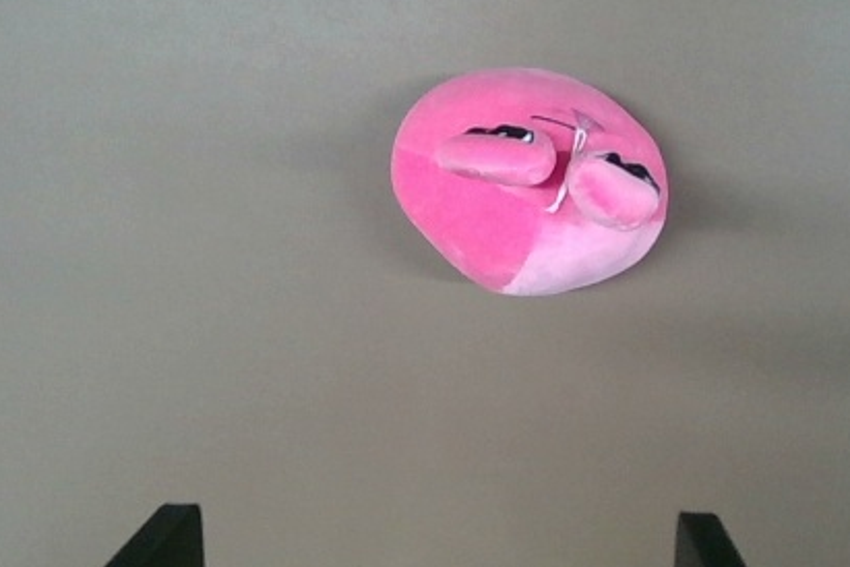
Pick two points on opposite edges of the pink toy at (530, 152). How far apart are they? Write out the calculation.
Actual size ≈ 14.6 cm
Edge pixels: (530, 69), (530, 294)
Size in pixels = 294 - 69 = 225 px
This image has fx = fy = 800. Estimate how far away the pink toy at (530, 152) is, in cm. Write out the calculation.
Distance from the camera = focal length × actual size / size in pixels = 800 × 14.6 / 225 = 51.9 cm
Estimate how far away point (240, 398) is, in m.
0.662
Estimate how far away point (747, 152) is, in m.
0.588
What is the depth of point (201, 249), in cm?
63.8
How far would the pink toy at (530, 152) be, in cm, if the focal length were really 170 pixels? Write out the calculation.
Distance from the camera = focal length × actual size / size in pixels = 170 × 14.6 / 225 = 11.0 cm
